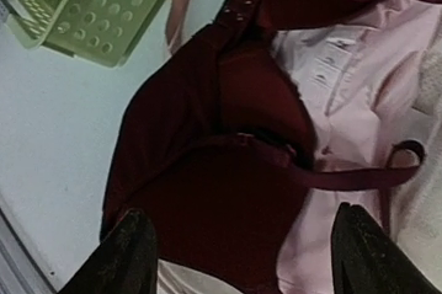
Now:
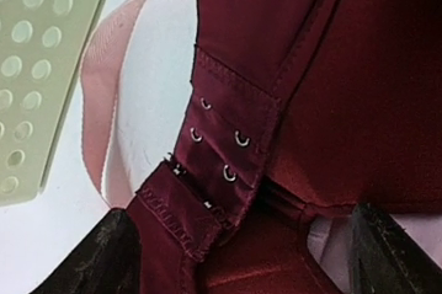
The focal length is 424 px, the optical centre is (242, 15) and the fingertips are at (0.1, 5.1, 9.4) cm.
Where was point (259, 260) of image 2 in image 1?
[246, 50]
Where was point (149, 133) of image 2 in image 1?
[200, 19]
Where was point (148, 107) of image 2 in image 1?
[203, 8]
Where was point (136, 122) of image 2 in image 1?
[194, 15]
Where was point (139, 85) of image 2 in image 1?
out of view
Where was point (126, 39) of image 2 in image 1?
out of view
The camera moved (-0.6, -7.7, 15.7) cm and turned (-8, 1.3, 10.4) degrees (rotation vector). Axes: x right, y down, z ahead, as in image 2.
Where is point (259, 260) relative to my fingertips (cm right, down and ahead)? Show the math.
In image 1: (246, 50)
Lens distortion: too large to triangulate
Depth ≈ 9.6 cm
Right of the camera ≈ 0.4 cm
Down from the camera ≈ 6.3 cm
Offset = (right, down, depth) - fingertips = (0.4, 6.3, 9.6) - (0.1, 5.1, 9.4) = (0.3, 1.2, 0.2) cm
Would closing now pinch that exact spot? maybe
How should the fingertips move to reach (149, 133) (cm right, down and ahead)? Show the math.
In image 1: (200, 19)
Lens distortion: small
Corrected for the turn = (200, 19) rotated by (8, -1.3, -10.4) degrees = (186, -32)
Shift in y = -32 - 133 = -165 px
Pixels from centre = -32 - 15 = -47 px
Depth = (focal length × move down - pixels from centre × move ahead) / shift = (424 × (-7.7) - (-47) × 15.7) / (-165) = (-3264.8 - (-737.9)) / (-165) = -2526.9 / (-165) = 15.3 cm
Right of the camera ≈ -3.5 cm
Down from the camera ≈ 4.4 cm
Offset = (right, down, depth) - fingertips = (-3.5, 4.4, 15.3) - (0.1, 5.1, 9.4) = (-3.6, -0.7, 5.9) cm
Would closing now pinch that exact spot? no
